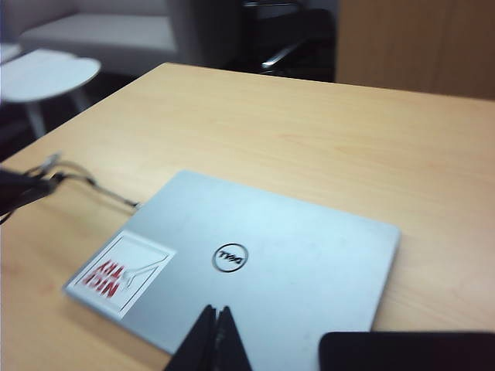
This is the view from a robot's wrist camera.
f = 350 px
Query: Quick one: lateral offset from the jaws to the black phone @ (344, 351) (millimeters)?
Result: right: 84
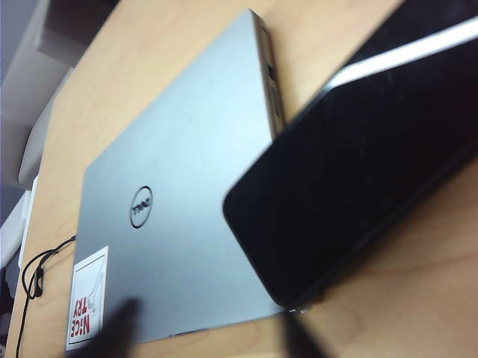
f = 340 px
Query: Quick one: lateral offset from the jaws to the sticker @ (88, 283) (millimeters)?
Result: left: 159
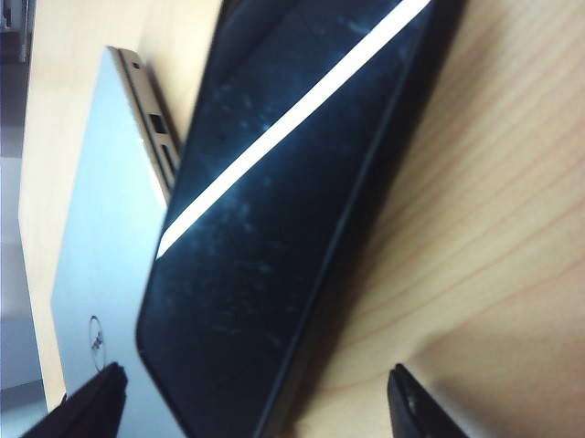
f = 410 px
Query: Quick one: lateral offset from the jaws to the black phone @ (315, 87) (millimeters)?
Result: right: 13
